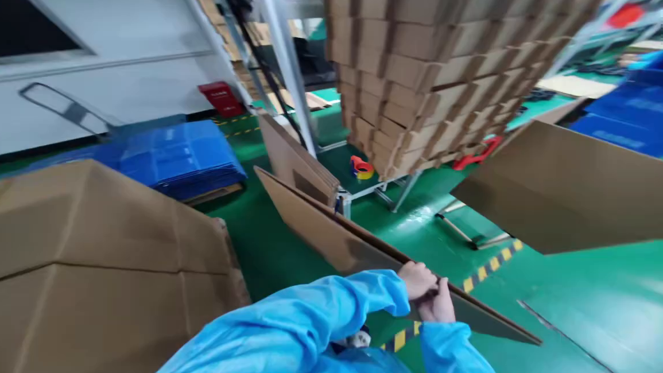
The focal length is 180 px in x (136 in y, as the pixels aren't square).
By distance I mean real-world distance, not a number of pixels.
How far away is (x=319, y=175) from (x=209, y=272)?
907 mm

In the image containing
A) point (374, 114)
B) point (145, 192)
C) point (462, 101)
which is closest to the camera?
point (462, 101)

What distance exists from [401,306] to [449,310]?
0.113 m

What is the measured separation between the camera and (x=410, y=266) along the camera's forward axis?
0.436 m

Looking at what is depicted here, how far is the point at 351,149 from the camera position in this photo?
3.454 ft

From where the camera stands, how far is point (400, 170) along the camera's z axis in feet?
2.187

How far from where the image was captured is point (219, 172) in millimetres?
1593

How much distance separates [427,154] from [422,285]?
1.774 ft

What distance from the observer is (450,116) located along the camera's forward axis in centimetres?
50.3

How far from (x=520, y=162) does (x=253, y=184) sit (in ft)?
6.560

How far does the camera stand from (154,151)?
1642mm

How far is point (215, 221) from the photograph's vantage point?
1536 mm

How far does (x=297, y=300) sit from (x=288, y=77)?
0.730 meters

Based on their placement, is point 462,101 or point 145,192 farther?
point 145,192

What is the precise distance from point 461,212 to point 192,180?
87.36 inches

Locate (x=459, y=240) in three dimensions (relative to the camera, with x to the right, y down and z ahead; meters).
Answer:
(0.935, 0.528, 1.267)

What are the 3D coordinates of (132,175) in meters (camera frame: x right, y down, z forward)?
(-1.445, -0.107, 1.442)

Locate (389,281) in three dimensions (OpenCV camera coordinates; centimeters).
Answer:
(11.8, 25.6, 35.7)

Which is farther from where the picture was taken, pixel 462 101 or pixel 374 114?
pixel 374 114

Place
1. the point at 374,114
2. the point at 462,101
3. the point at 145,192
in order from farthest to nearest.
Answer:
1. the point at 145,192
2. the point at 374,114
3. the point at 462,101

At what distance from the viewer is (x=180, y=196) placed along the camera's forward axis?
1.695 m

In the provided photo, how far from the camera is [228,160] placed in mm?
1523
